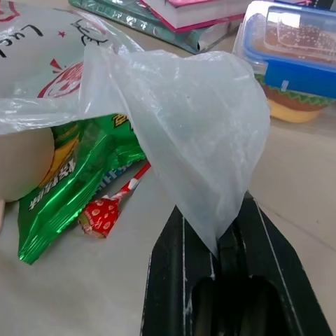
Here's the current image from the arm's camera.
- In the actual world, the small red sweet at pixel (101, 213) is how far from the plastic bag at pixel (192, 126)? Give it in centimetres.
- I get 12.9 centimetres.
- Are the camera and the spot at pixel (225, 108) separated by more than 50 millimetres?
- Yes
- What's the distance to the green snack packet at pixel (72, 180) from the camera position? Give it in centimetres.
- Close to 17.1 centimetres.
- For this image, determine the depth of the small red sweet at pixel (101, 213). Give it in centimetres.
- The small red sweet at pixel (101, 213) sits about 18.6 centimetres away.
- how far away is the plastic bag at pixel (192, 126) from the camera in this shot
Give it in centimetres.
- The depth is 7.4 centimetres.
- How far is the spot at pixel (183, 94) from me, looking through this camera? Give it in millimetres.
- 80 millimetres from the camera.
